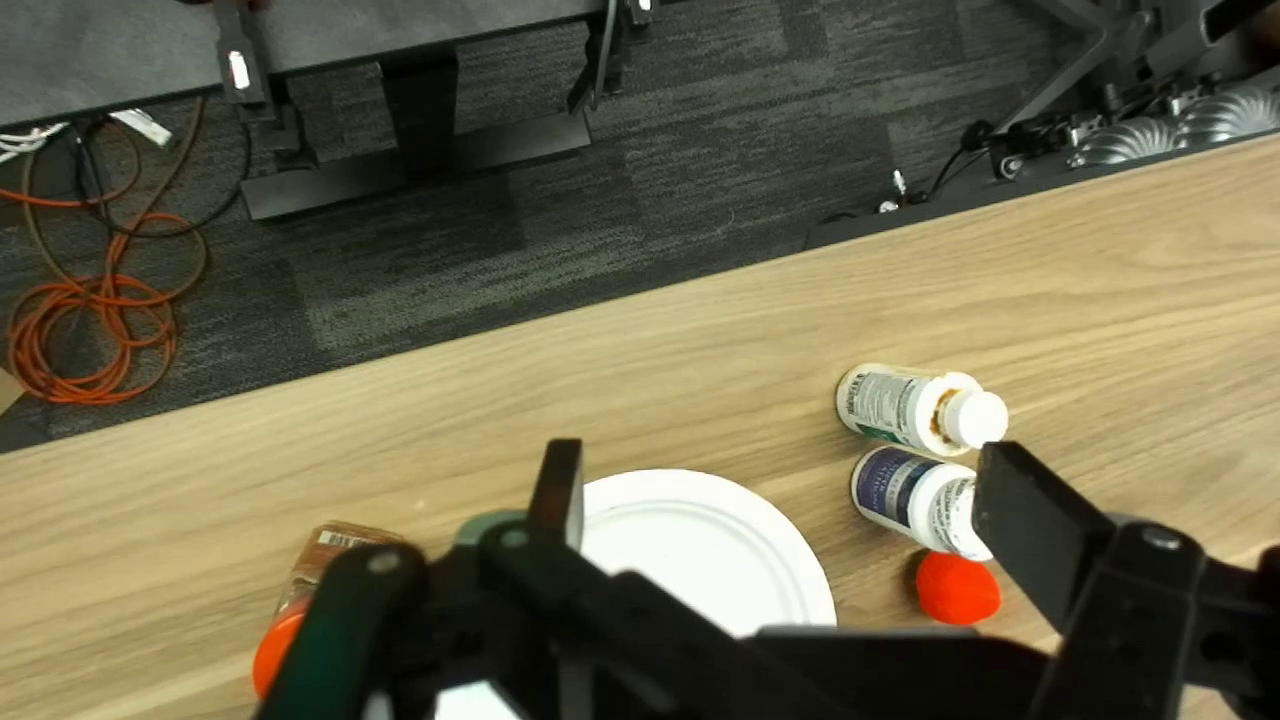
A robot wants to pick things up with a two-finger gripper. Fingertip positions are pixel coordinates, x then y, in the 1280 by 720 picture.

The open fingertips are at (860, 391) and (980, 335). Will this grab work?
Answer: No

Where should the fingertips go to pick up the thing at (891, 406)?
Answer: [[903, 491], [958, 328]]

